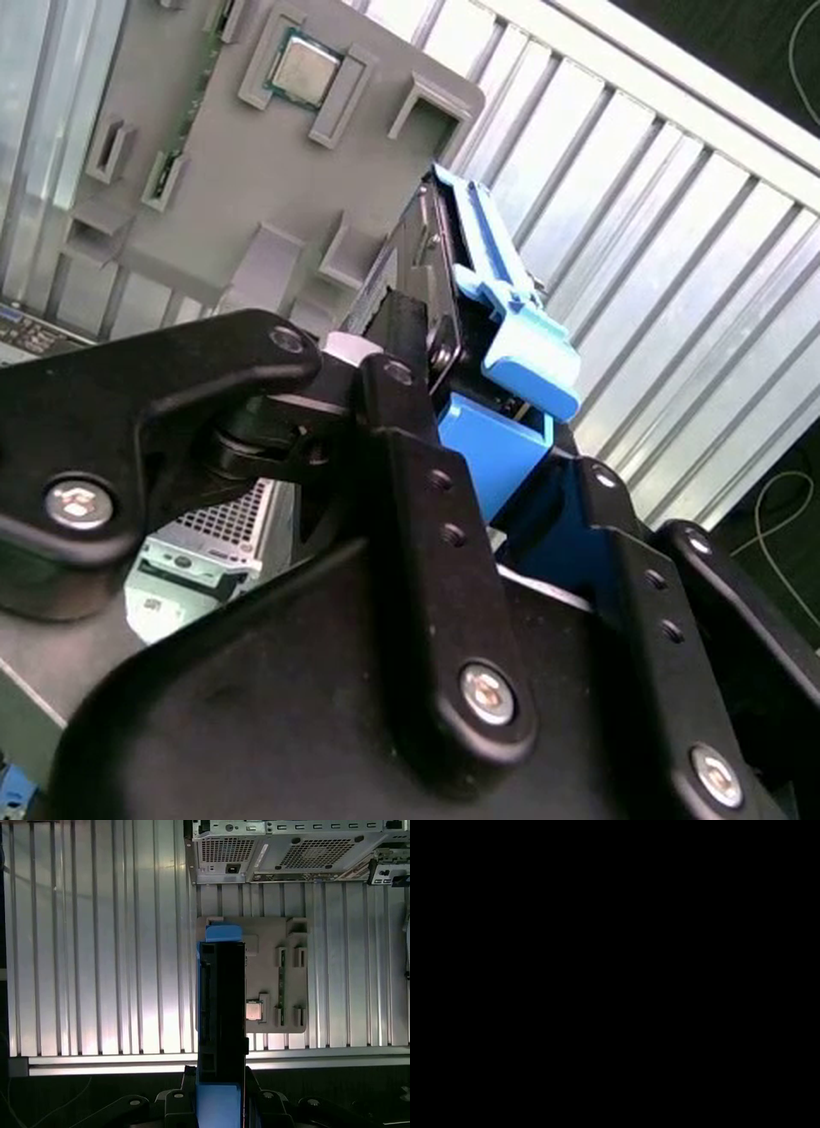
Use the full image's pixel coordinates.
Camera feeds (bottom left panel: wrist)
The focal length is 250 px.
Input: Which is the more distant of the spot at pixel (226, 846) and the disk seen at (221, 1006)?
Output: That would be the spot at pixel (226, 846).
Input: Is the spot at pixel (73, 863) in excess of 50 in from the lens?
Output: Nope.
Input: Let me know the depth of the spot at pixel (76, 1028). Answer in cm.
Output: It's 48.5 cm away.
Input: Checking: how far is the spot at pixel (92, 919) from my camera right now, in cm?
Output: Roughly 48.1 cm.
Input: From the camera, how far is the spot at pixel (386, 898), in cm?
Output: 47.8 cm.
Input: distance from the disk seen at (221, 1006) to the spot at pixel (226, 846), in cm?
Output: My estimate is 29.7 cm.
